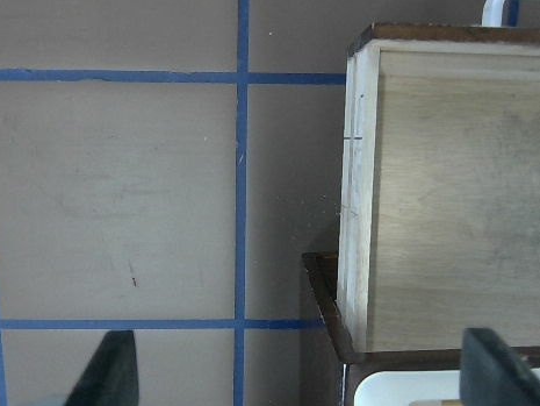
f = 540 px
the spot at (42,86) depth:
47.8cm
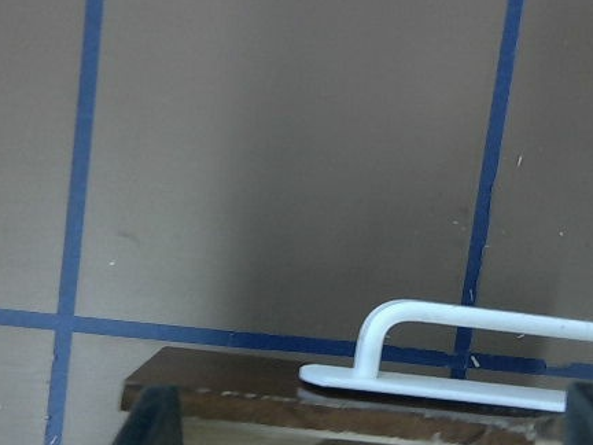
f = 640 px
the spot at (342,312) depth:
38.8cm
